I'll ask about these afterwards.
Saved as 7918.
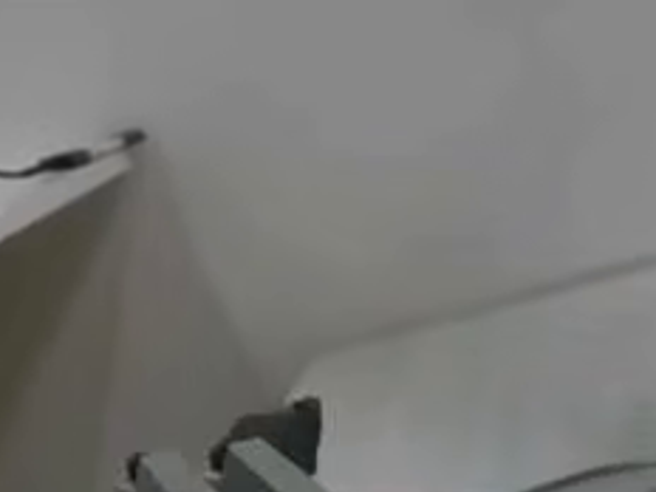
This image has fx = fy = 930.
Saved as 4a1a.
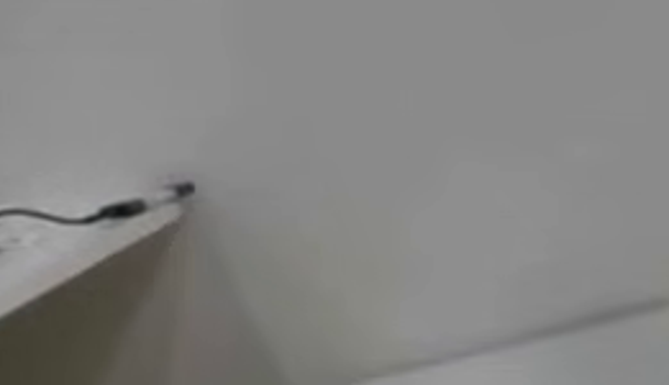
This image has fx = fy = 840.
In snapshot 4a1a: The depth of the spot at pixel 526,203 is 72.3 cm.
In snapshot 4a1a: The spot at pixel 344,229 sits 77.3 cm from the camera.
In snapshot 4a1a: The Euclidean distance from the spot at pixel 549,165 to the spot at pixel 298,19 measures 24.9 cm.
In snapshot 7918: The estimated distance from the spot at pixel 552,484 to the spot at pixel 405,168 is 32.4 cm.
